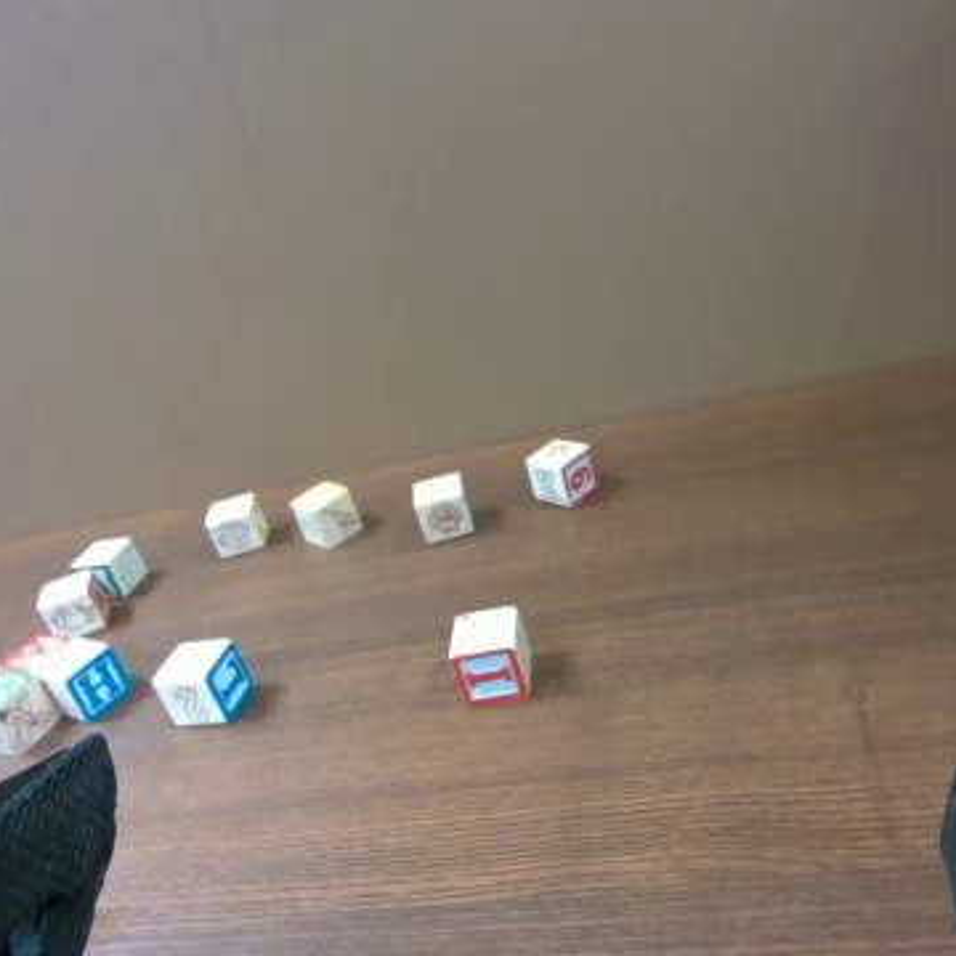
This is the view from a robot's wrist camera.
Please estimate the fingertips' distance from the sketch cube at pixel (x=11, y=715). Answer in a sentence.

Distance is 43.8 centimeters.

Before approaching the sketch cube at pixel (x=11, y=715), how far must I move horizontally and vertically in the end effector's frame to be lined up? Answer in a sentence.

It's 26.5 centimeters left and 22.0 centimeters down in the gripper's frame.

